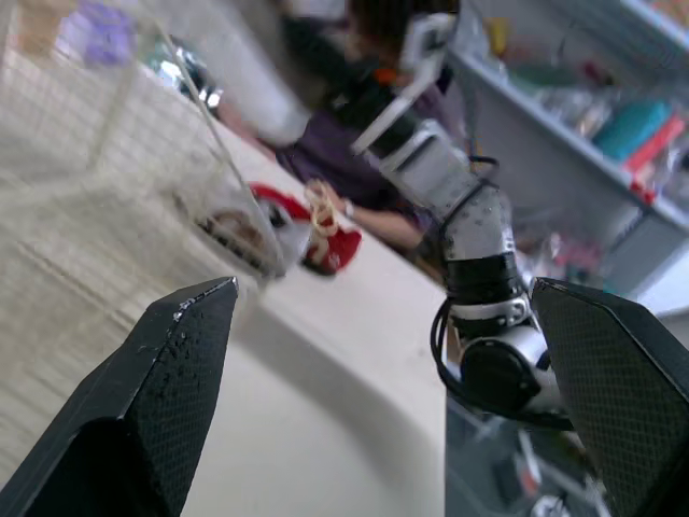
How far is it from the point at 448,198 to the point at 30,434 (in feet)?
0.94

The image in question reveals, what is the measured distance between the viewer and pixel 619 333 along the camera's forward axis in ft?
0.23

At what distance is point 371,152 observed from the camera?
32.4 centimetres

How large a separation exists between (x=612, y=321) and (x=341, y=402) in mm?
297

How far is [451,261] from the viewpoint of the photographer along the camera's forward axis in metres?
0.34

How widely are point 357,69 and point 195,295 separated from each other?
254 millimetres

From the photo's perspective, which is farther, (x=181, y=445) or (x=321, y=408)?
(x=321, y=408)

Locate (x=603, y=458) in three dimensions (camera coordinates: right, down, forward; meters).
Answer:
(0.044, 0.034, 0.073)

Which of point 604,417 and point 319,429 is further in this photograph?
point 319,429

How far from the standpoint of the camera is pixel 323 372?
0.36m

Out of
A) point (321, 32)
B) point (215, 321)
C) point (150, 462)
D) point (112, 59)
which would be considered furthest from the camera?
point (112, 59)

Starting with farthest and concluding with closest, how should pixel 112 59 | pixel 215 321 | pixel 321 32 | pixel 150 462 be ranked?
1. pixel 112 59
2. pixel 321 32
3. pixel 215 321
4. pixel 150 462

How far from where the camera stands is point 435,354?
1.192ft

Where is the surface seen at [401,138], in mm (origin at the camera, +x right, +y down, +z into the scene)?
(38, -89, 314)

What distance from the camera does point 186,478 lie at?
0.237 feet

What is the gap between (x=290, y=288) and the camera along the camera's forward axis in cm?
43.1

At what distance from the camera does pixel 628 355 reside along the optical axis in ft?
0.22

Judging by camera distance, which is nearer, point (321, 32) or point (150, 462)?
point (150, 462)

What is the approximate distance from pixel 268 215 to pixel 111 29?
1.000ft

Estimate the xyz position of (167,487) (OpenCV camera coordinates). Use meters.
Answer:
(-0.028, 0.035, 0.065)

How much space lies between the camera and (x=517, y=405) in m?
0.31

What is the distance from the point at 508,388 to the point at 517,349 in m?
0.03

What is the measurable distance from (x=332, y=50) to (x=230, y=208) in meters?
0.16
